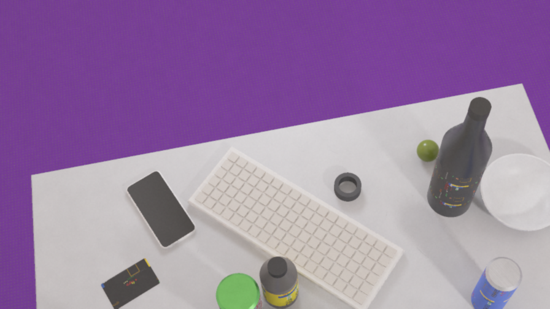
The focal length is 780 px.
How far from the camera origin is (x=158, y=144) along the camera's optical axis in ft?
7.856

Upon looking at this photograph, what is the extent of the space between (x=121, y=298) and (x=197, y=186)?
9.27 inches

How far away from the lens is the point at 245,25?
2592 mm

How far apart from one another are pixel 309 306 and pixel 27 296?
3.910ft

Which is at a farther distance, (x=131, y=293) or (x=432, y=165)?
(x=432, y=165)

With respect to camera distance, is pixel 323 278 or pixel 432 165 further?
pixel 432 165

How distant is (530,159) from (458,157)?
24.2 centimetres

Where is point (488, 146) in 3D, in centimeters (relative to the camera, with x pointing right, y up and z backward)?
(31.9, 1.2, -116.3)

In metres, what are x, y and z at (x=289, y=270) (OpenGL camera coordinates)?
(0.022, -0.178, -1.194)

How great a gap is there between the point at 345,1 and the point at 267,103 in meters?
0.471

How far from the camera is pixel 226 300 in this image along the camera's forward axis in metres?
1.157

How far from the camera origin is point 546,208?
1.320 m

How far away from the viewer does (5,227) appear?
2290mm

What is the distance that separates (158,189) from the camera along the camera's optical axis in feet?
4.515

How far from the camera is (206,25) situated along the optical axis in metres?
2.600

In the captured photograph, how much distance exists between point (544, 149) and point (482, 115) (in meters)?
0.364

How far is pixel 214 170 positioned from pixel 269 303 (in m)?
0.262

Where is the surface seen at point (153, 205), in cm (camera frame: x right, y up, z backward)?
(-21.1, -8.8, -136.2)

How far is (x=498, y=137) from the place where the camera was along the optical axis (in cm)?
139.9

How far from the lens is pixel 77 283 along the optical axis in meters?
1.310
